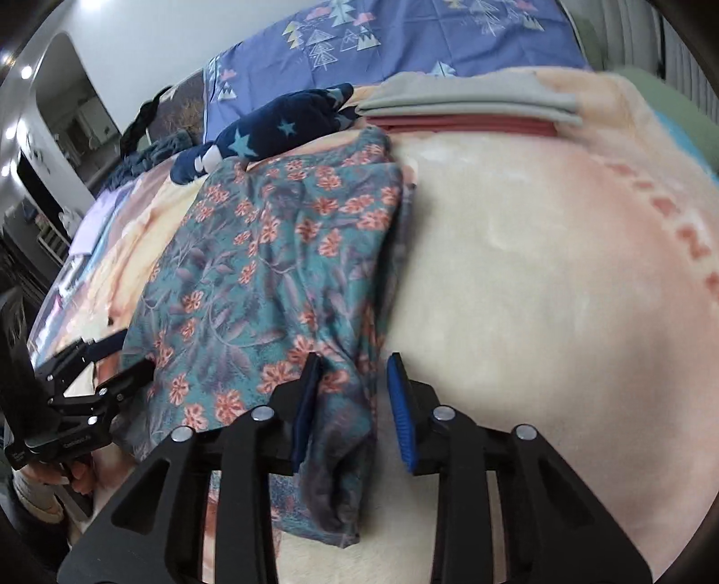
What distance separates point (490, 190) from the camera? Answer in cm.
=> Depth: 15.3 cm.
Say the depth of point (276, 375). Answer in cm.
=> Maybe 11.4 cm.
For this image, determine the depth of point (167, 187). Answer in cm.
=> About 60.5 cm from the camera.
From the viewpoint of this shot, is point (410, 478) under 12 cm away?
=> Yes.
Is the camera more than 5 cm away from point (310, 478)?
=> Yes.
